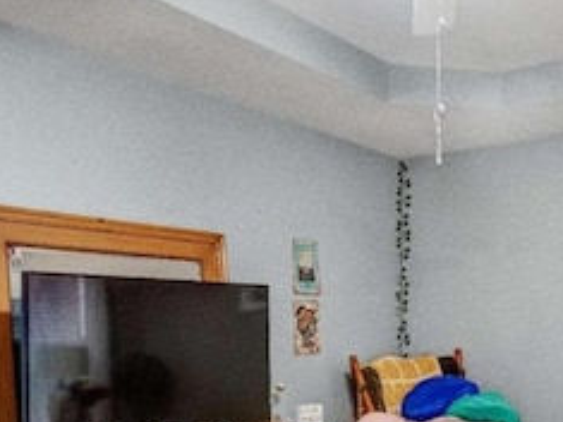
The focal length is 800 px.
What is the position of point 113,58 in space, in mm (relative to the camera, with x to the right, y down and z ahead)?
(-666, -622, 3673)

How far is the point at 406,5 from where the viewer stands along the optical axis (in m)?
3.45

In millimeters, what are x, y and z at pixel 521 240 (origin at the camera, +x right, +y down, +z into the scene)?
(1444, 172, 4688)

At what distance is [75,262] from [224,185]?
96cm

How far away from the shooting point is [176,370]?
3.39m

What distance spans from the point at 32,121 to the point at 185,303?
907 millimetres

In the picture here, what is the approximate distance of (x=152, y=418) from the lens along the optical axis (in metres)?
3.27

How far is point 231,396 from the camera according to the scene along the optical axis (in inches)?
141

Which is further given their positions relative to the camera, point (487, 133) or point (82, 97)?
point (487, 133)

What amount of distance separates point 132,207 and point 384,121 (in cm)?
147

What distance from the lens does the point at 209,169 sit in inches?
161

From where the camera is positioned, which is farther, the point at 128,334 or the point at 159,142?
the point at 159,142

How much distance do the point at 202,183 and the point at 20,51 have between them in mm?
985

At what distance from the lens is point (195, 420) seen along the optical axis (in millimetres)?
3424

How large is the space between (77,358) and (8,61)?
115cm

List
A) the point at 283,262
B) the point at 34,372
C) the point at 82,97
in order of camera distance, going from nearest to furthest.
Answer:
the point at 34,372 < the point at 82,97 < the point at 283,262

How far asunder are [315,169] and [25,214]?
5.91ft

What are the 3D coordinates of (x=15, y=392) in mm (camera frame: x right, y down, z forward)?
(-946, 673, 3153)

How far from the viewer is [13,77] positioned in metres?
3.38

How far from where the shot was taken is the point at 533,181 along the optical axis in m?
4.68

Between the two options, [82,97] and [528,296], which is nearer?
[82,97]

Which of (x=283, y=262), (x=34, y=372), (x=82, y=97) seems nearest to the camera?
(x=34, y=372)

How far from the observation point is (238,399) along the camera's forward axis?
3600mm
